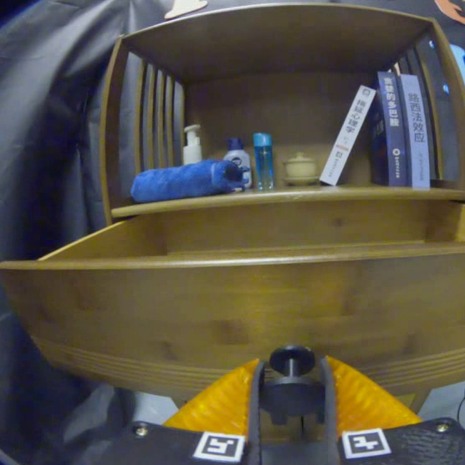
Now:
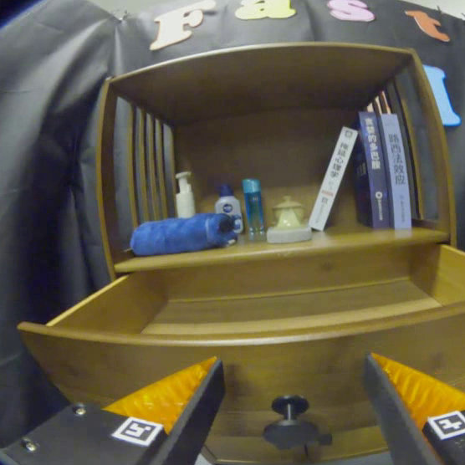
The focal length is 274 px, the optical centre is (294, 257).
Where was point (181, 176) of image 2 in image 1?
[189, 130]
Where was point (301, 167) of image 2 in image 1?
[315, 127]
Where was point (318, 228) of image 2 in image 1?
[330, 183]
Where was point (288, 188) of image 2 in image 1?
[301, 146]
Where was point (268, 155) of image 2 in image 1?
[281, 113]
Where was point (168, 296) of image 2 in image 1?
[167, 247]
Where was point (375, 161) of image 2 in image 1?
[393, 119]
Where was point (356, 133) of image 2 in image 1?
[374, 92]
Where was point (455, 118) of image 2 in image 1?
out of view
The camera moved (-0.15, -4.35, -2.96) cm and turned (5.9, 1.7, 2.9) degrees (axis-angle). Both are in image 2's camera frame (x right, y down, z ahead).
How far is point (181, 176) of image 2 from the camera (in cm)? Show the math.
Same point in image 1: (189, 130)
Lens distortion: too large to triangulate
Depth by eye ≈ 57.6 cm
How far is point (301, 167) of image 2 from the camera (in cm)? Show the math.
Same point in image 1: (315, 127)
Lens distortion: too large to triangulate
Depth by eye ≈ 68.1 cm
